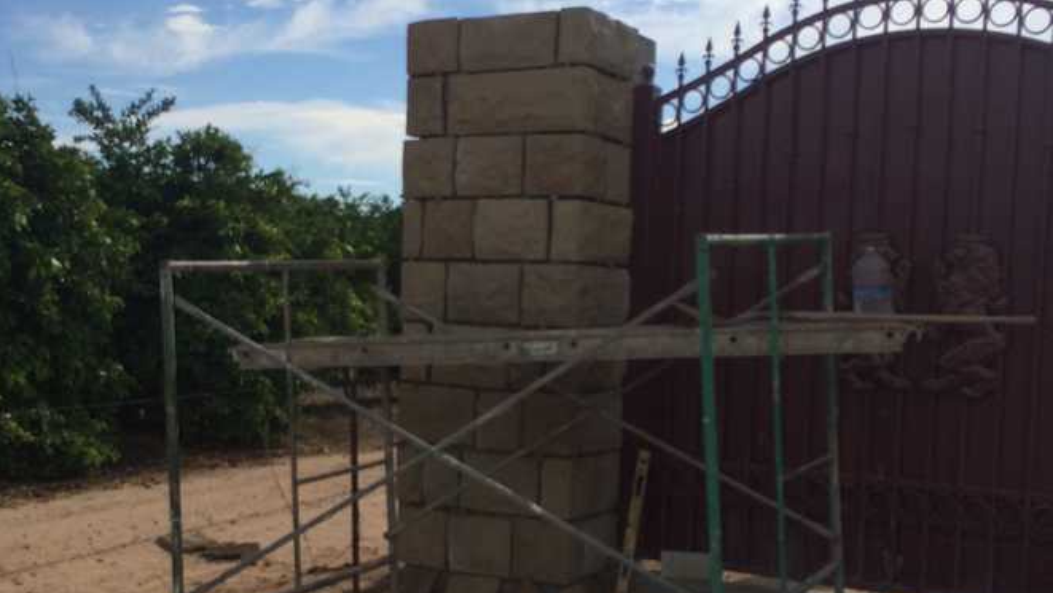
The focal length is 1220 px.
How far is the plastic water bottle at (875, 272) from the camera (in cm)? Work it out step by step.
Edges: (873, 239), (872, 314)
Actual size: about 37.4 cm
Apparent size = sqrt((873 - 872)^2 + (314 - 239)^2) = 75 px
Distance from the camera = focal length * actual size / apparent size = 1220 * 37.4 / 75 = 608.4 cm
